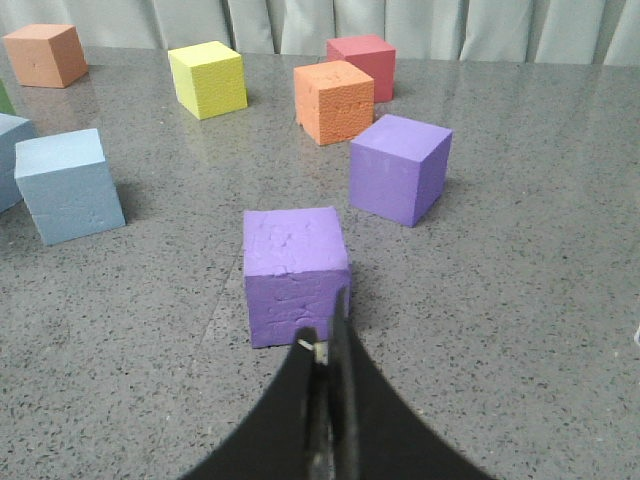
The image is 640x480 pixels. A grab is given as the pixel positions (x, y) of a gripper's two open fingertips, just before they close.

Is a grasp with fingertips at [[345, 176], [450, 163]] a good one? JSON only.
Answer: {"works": true}

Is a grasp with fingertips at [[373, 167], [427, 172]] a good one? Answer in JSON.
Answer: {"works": false, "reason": "too_narrow"}

